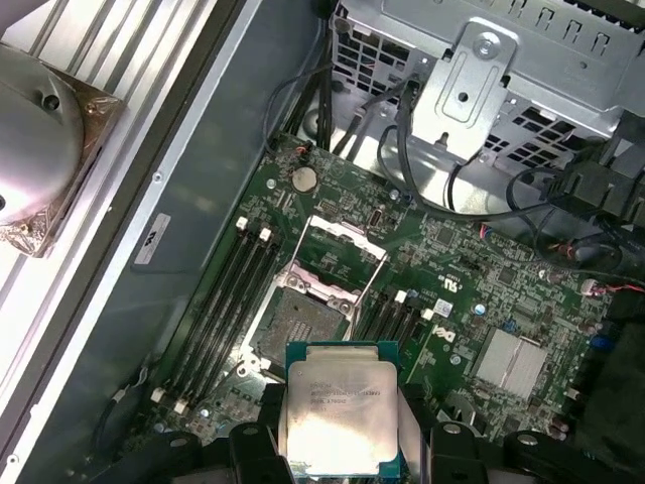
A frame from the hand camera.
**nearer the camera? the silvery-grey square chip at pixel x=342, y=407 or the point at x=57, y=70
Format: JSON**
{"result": "silvery-grey square chip at pixel x=342, y=407"}

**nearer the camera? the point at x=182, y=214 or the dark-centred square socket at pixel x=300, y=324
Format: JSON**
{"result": "point at x=182, y=214"}

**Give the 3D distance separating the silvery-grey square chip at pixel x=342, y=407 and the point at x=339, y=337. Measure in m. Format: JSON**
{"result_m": 0.162}

